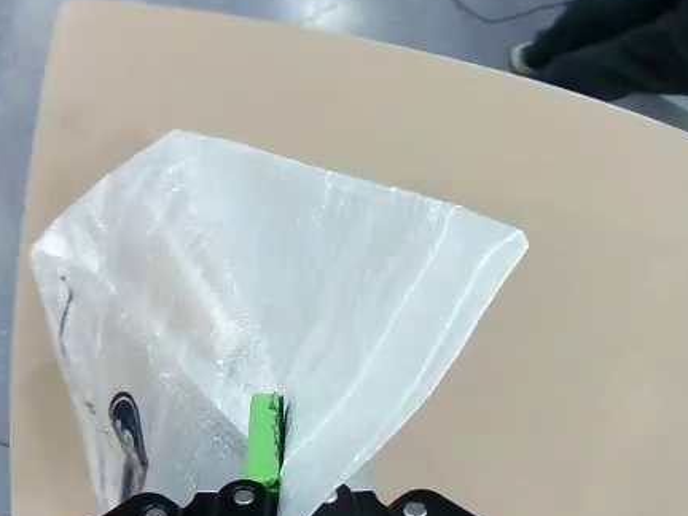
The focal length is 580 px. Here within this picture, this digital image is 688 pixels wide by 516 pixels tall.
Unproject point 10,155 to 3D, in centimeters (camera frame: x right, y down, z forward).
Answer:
(-82.3, -26.0, 125.4)

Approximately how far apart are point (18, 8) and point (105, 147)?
1159 millimetres

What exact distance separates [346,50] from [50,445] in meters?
0.429

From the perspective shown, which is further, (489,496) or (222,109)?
(489,496)

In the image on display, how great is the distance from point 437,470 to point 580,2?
1.153m

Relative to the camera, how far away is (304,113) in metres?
0.475

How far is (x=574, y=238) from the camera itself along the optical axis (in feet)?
1.750

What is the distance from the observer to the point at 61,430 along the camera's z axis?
0.435 meters

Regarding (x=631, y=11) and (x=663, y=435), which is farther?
(x=631, y=11)

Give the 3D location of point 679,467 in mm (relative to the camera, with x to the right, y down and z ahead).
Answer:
(406, 246, 581)

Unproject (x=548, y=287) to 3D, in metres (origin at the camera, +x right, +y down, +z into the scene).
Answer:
(0.196, 0.028, 0.529)

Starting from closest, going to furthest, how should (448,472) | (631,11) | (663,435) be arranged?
(448,472) → (663,435) → (631,11)

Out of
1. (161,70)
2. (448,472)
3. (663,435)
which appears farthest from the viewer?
(663,435)

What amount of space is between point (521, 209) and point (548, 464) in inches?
10.10

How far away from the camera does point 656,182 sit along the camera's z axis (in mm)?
554

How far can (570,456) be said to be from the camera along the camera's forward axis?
542 mm

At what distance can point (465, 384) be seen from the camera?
51.3cm

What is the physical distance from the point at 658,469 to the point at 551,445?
0.171 metres

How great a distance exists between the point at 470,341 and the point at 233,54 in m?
0.326

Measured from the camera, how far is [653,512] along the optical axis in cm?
57.6

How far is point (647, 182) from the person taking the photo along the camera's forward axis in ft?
1.807

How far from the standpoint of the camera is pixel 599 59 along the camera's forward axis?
1.112 meters

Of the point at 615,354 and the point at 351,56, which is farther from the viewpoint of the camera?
the point at 615,354
